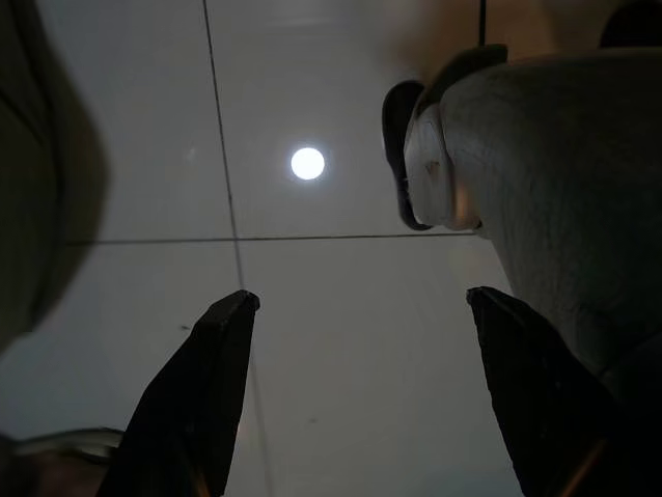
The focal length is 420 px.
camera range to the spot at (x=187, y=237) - 62.1 cm.
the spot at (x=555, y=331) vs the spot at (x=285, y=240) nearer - The spot at (x=555, y=331).
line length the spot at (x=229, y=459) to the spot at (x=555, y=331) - 6.8 cm.
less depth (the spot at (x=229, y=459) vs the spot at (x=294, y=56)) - The spot at (x=229, y=459).
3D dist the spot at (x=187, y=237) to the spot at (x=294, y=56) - 29.2 cm.
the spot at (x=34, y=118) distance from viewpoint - 49.9 cm.
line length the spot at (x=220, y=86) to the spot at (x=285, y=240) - 22.4 cm.
